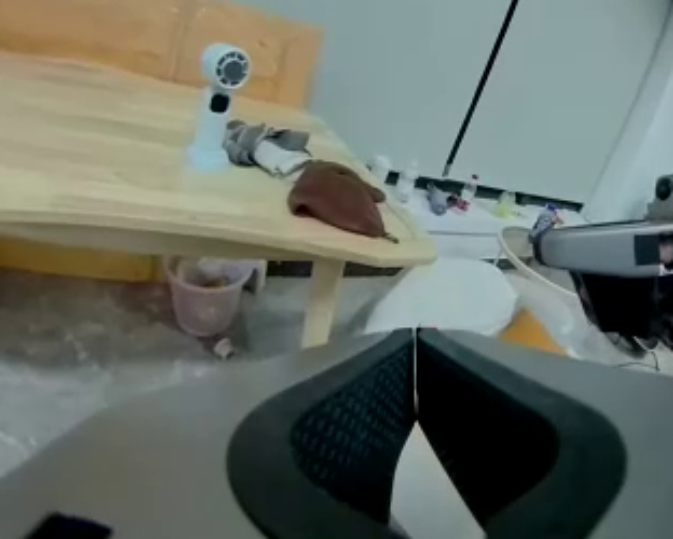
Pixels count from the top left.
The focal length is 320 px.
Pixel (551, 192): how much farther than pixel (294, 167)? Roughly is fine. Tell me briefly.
58 in, approximately.
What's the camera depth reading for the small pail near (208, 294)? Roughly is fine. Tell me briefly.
About 39 in from the camera.
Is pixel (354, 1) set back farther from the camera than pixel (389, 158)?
Nope
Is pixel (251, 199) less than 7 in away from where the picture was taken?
Nope
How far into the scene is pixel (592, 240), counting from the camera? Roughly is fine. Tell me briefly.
6 in, roughly.
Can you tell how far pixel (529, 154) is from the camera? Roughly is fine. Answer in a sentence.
It's about 66 in away.
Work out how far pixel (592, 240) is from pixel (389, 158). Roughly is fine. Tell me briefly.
Approximately 55 in.
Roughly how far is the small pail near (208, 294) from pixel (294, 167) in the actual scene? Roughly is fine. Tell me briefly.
Best guess: 25 in.
